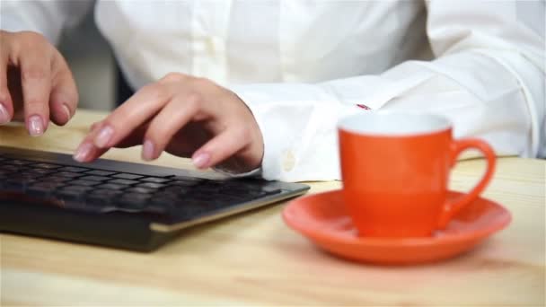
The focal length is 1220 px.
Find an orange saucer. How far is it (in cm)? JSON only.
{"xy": [416, 249], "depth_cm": 73.3}
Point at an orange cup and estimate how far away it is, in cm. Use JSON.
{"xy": [402, 172], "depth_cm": 73.8}
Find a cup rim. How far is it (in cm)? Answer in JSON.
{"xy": [400, 125], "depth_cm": 77.6}
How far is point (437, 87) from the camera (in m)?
1.100
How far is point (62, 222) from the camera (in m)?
0.785
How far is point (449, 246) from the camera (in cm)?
73.8
